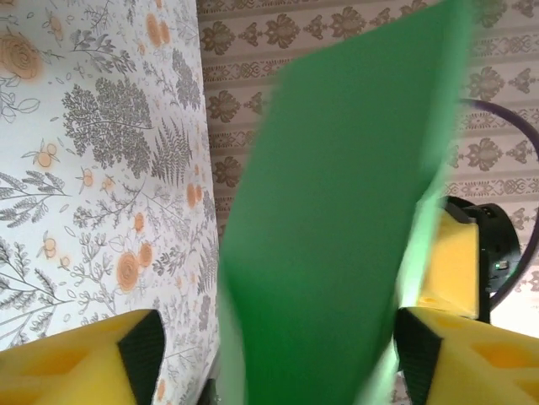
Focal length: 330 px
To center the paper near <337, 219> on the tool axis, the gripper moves 2 centimeters right and 2 centimeters up.
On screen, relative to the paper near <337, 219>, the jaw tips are lower.
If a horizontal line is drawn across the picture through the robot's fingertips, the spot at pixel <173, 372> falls below it.
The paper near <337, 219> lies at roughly 10 centimeters from the camera.
